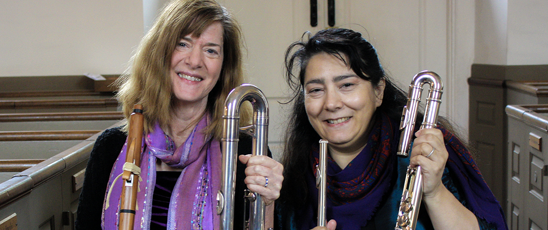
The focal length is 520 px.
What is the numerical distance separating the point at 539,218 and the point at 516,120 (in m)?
0.54

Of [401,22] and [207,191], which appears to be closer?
[207,191]

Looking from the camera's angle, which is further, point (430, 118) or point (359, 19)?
point (359, 19)

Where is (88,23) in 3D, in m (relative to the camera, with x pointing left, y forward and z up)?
(1.34, 3.78, 0.66)

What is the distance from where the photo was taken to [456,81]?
423 cm

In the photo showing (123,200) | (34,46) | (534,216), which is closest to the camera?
(123,200)

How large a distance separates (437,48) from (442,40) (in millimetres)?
70

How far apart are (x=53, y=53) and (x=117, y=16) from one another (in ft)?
1.78

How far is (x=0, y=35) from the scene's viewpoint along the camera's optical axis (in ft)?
12.4

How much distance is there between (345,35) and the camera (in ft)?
4.81

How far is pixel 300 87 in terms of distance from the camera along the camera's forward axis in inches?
63.8

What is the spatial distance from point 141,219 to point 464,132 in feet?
3.88

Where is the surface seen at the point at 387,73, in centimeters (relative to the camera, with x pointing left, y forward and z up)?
(-37, 170, 14)

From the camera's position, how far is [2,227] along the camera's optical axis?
147cm

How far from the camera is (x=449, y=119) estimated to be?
5.74 feet

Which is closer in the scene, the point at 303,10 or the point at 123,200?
the point at 123,200

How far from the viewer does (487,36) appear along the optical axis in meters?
3.95

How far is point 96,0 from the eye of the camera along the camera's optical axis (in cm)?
376

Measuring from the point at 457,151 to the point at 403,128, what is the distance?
1.01 feet

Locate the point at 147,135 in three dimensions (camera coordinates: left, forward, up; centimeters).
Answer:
(36, 151, -6)

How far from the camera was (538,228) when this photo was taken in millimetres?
2391

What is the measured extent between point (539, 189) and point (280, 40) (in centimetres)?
250

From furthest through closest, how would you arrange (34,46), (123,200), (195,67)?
(34,46) → (195,67) → (123,200)
